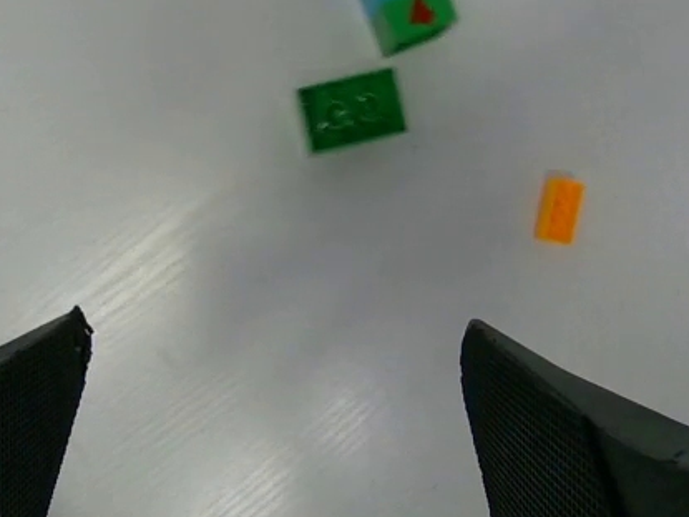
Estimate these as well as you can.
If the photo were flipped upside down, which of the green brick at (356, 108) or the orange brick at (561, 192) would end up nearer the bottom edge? the green brick
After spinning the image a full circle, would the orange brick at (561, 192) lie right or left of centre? right
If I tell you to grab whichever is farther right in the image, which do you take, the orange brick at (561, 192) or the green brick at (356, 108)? the orange brick
